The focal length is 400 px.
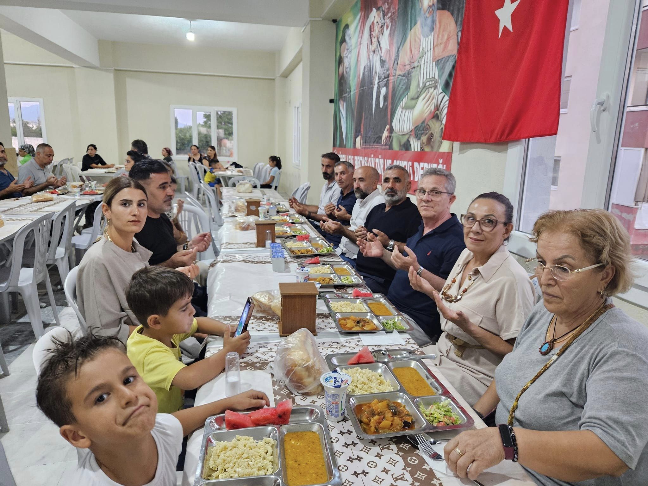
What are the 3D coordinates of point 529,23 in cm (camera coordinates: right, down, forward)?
(110, -117, 215)

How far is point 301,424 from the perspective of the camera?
108 centimetres

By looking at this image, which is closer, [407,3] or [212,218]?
[407,3]

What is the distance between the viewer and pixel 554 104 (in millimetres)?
2016

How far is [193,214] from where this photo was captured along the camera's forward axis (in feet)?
14.4

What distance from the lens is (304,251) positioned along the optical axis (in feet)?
9.30

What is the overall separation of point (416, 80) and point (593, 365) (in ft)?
10.8

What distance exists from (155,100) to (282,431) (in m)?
12.3

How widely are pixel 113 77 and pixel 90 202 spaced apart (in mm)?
7698

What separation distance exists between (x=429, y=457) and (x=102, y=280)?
4.82ft

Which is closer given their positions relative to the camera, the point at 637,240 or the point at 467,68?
the point at 637,240

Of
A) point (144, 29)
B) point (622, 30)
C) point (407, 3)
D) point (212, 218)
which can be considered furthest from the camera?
point (144, 29)

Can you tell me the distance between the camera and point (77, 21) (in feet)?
29.5

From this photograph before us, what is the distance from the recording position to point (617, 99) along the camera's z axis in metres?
1.84

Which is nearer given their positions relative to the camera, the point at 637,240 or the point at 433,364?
the point at 433,364

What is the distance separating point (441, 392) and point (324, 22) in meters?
6.87

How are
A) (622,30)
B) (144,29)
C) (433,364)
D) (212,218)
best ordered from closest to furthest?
(433,364), (622,30), (212,218), (144,29)

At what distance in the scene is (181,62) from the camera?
11266 millimetres

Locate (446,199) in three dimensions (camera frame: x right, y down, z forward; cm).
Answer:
(72, -26, 236)

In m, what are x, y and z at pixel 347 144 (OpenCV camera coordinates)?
(0.36, -1.50, 6.07)

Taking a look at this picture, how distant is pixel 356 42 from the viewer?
18.4ft

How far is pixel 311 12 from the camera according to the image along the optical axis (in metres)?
6.56

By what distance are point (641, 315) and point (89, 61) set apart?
1203cm
